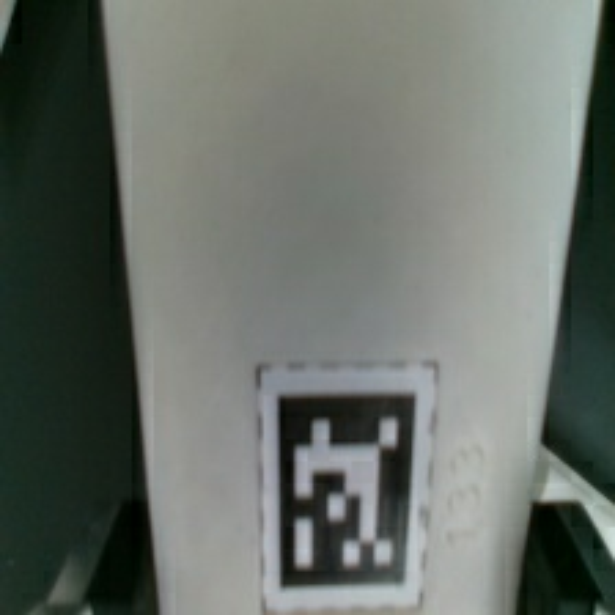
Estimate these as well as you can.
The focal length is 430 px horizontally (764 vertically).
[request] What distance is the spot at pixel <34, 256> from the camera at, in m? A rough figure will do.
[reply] 0.12 m
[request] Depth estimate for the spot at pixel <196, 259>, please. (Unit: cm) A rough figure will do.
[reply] 6 cm
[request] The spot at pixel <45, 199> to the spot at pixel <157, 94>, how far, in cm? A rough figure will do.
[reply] 9 cm
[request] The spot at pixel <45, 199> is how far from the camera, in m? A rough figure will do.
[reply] 0.12 m
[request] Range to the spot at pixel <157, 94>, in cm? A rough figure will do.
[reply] 5 cm
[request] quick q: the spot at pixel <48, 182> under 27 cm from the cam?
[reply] Yes
